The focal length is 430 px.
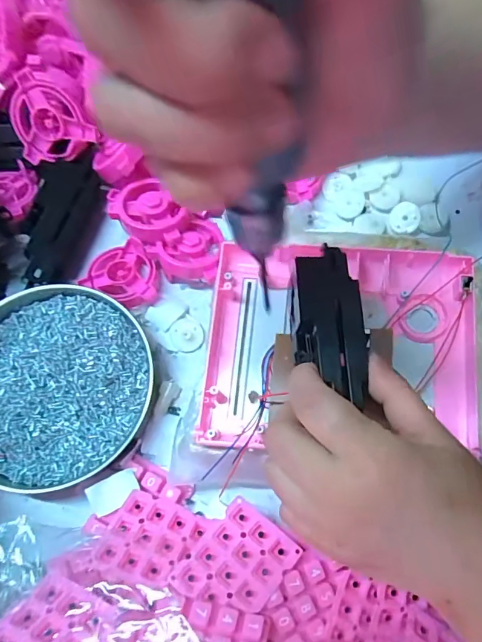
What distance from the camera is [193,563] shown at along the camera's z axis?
9.03 inches

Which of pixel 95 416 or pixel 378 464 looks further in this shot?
pixel 95 416

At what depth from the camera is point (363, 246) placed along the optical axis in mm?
279

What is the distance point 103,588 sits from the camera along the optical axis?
0.22 meters

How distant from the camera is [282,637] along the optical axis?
0.21 m

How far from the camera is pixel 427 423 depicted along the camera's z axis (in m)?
0.19

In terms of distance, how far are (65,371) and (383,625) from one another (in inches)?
10.03

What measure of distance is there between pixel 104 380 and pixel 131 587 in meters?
0.13

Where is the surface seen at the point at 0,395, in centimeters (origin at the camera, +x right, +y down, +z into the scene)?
(-15.4, 5.2, 30.0)

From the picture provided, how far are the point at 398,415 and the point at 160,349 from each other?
180 mm

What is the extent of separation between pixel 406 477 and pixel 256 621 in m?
0.12

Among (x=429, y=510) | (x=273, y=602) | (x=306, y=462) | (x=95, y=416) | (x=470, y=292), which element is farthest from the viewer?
(x=95, y=416)

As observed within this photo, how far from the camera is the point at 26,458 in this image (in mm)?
286

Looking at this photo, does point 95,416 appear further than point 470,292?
Yes

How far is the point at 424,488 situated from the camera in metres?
0.16

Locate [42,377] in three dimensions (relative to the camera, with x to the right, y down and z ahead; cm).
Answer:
(-13.0, 4.1, 30.4)

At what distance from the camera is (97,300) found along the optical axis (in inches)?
12.56

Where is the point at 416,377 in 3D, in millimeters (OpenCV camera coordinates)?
(115, 37, 266)

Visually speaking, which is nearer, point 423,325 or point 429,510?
point 429,510

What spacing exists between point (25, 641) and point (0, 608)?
0.03m

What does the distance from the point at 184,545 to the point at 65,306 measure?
18.2cm

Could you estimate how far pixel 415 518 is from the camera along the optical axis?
6.45 inches

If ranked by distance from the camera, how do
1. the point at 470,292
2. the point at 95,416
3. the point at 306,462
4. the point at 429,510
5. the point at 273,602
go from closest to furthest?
the point at 429,510, the point at 306,462, the point at 273,602, the point at 470,292, the point at 95,416
